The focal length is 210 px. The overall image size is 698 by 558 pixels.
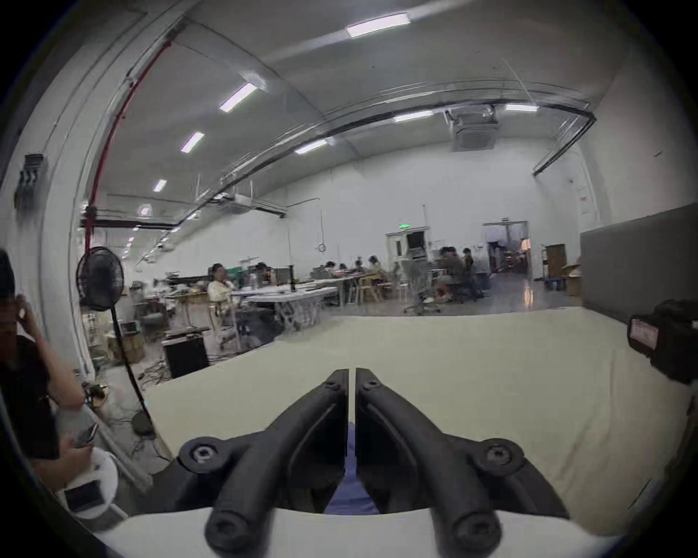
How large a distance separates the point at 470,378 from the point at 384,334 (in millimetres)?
626

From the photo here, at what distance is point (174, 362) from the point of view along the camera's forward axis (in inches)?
46.90

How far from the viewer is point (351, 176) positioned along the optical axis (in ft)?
24.627

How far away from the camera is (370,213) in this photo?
24.072ft

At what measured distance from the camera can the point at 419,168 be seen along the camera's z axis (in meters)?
6.473

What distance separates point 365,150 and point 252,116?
4.254m

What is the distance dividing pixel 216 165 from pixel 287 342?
779.9cm

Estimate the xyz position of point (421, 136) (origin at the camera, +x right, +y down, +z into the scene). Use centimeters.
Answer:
(250.7, -495.1, 577.1)

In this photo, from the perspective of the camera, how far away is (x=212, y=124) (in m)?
3.766

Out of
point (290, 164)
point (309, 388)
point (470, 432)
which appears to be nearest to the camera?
point (470, 432)

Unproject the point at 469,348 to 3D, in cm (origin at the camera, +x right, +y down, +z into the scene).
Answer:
(50.9, 29.0, 75.3)

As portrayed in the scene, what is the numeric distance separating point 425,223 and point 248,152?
651.5 centimetres

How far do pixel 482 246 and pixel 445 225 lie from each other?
1.436 meters

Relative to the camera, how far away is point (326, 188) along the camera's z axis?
7.966 meters

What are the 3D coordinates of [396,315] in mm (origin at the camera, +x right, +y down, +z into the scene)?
(833, 639, 3597)

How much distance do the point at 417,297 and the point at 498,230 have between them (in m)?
4.973

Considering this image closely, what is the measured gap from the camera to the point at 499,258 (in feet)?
18.815

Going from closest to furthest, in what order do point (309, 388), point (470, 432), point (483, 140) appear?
point (470, 432), point (309, 388), point (483, 140)

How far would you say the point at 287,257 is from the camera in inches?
351.56

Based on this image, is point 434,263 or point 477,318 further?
point 434,263

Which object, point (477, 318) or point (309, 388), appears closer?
point (309, 388)

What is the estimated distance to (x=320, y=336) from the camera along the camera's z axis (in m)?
1.185

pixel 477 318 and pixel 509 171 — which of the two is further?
pixel 509 171
